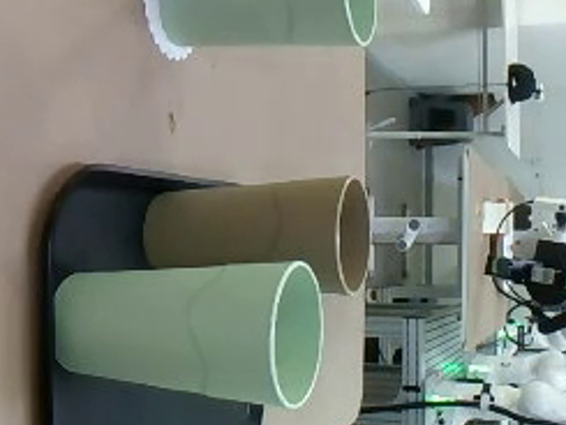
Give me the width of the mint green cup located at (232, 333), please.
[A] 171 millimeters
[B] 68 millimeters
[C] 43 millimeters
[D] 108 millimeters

B

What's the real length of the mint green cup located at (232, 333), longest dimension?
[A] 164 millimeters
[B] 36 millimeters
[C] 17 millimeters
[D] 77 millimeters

A

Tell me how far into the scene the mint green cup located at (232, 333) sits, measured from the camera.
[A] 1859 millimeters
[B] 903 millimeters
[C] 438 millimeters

C

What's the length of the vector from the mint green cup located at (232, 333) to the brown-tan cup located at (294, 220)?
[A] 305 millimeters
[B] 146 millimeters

B

